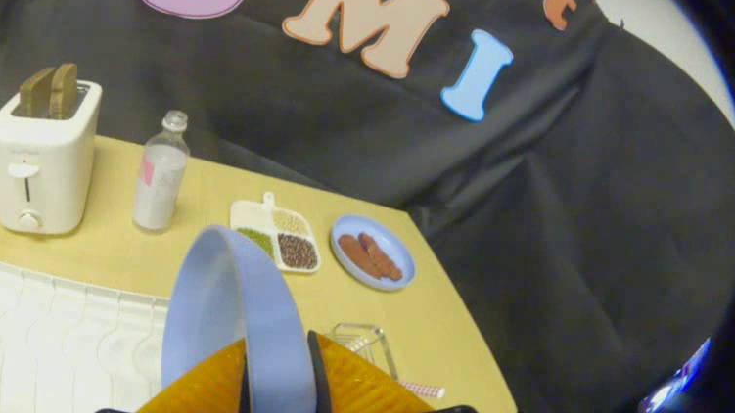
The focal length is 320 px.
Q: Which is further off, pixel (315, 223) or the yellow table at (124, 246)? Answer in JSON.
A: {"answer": "pixel (315, 223)"}
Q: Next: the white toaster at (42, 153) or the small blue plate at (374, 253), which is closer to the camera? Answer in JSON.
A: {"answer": "white toaster"}
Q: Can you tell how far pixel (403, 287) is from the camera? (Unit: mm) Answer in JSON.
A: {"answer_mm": 594}
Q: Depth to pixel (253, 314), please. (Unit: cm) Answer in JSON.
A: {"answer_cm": 10.6}
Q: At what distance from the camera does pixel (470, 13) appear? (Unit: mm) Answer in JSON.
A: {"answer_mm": 693}
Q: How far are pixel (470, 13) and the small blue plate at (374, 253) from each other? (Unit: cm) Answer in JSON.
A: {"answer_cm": 76.8}
